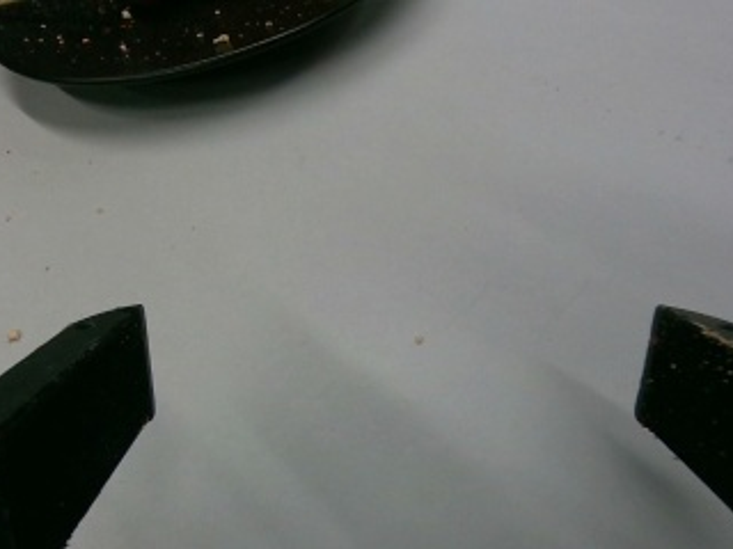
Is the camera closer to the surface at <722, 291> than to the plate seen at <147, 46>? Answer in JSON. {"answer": true}
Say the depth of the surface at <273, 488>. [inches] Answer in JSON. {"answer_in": 4.3}
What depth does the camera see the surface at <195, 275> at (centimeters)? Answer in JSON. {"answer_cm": 14.7}
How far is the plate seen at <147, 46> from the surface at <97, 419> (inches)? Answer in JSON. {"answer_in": 7.3}
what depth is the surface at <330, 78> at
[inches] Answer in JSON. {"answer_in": 7.7}
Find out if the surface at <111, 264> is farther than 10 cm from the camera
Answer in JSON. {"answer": true}
